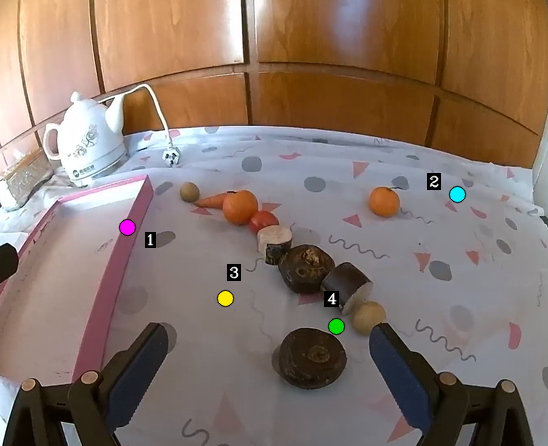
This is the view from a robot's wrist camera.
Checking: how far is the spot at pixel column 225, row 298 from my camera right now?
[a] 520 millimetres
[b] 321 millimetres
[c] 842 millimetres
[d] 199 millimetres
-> [d]
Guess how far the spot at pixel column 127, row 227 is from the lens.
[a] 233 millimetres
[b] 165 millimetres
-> [a]
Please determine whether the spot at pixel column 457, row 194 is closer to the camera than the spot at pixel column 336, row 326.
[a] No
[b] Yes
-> [a]
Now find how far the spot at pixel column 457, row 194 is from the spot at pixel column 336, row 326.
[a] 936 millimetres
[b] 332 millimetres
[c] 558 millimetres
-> [b]
